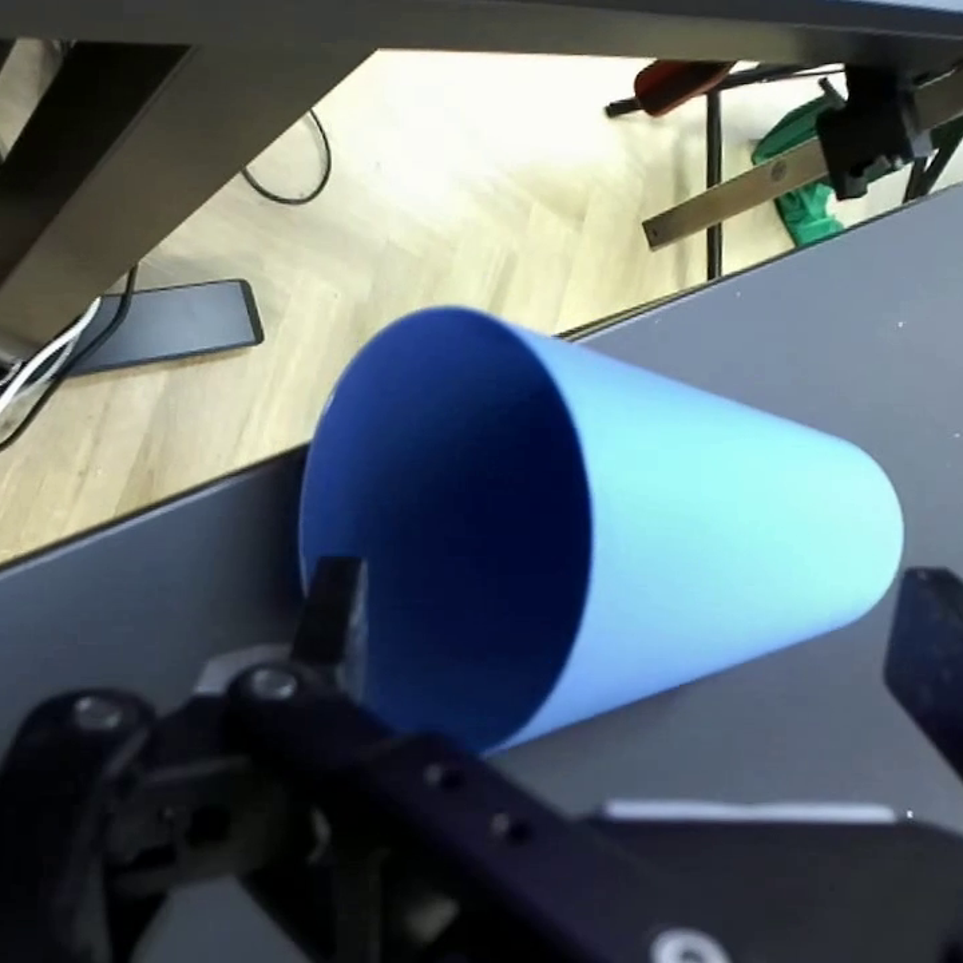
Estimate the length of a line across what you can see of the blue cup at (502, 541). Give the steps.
Real span ≈ 12.3 cm
Endpoints: (306, 476), (799, 640)
Span in the image = √((799 − 306)² + (640 − 476)²) = 520 px
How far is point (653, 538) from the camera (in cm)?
16.8
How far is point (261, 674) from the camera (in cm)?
11.6
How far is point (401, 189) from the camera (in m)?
1.217
